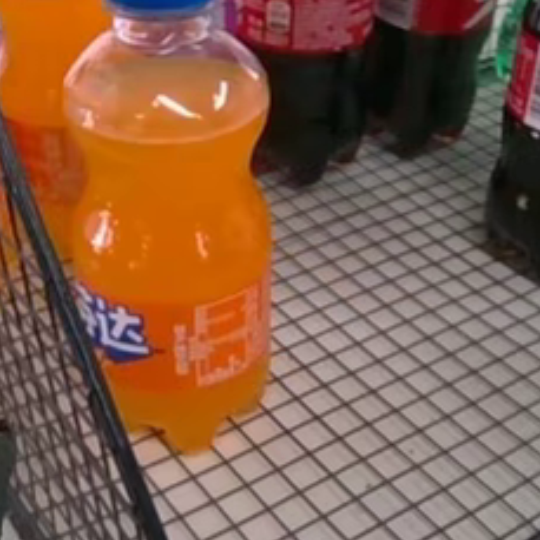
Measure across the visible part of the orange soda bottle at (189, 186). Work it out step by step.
Physical span ≈ 4.7 cm
Opposite edges: (85, 188), (254, 185)
Span in pixels = √((254 - 85)² + (188 - 185)²) = 169 px
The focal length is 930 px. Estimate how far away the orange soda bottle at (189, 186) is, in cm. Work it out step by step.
Distance = focal length · physical span / span in pixels = 930 · 4.7 / 169 = 25.9 cm
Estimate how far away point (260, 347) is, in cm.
29.1
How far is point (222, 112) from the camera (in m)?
0.241
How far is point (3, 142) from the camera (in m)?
0.153
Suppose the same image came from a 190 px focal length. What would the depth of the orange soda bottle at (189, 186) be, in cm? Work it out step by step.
Distance = focal length · physical span / span in pixels = 190 · 4.7 / 169 = 5.3 cm
